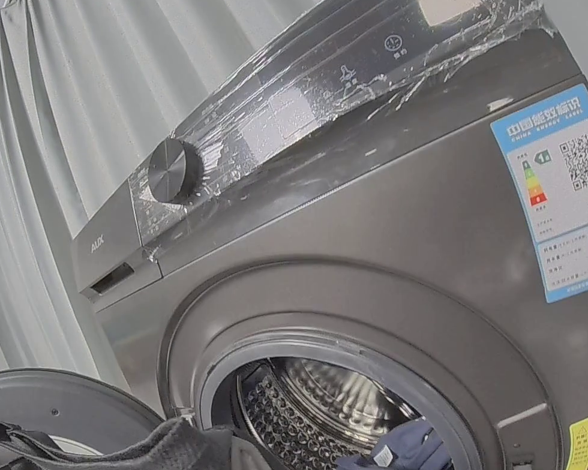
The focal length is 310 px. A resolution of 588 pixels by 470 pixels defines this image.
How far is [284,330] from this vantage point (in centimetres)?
27.3

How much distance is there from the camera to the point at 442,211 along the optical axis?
196mm

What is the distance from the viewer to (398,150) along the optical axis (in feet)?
0.655

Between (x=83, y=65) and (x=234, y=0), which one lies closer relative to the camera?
(x=234, y=0)

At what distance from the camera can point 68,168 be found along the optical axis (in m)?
1.195

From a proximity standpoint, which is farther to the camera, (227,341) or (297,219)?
(227,341)

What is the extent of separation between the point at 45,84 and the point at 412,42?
177.0 cm

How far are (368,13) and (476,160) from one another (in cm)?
11.5

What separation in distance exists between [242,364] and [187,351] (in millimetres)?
90

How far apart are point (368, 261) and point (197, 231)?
154 mm

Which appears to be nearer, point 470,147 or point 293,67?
point 470,147

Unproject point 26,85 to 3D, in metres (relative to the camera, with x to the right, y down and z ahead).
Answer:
(-1.393, -0.893, 1.230)

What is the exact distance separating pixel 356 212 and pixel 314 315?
9.5 centimetres

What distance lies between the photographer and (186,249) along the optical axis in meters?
0.291

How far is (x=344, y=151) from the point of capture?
213 millimetres

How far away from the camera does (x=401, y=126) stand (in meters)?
0.195

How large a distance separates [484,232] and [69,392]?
454 millimetres

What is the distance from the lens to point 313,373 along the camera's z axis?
623mm

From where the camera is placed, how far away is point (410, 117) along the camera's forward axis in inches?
7.55

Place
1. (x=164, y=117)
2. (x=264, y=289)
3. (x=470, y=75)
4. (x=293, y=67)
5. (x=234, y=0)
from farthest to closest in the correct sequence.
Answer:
1. (x=164, y=117)
2. (x=234, y=0)
3. (x=264, y=289)
4. (x=293, y=67)
5. (x=470, y=75)

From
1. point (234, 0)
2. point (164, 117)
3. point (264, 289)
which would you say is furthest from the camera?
point (164, 117)

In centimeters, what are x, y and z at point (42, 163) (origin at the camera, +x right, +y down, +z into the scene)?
(-122.0, -40.4, 122.6)

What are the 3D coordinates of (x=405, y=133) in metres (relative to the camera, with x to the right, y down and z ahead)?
(0.071, -0.063, 0.196)
